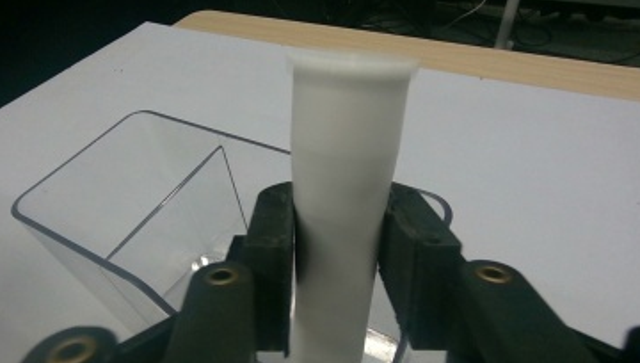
Is the point at (86,161) nearer the camera than the point at (479,214), or is it the reverse?
=> the point at (86,161)
Is the point at (493,9) more than 27 inches from where the picture was taken?
=> yes
Depth to the point at (134,54), please. No need to be exact.
=> ~16 inches
What's the range from the camera to the point at (171,32)? No need to be exact.
=> ~18 inches
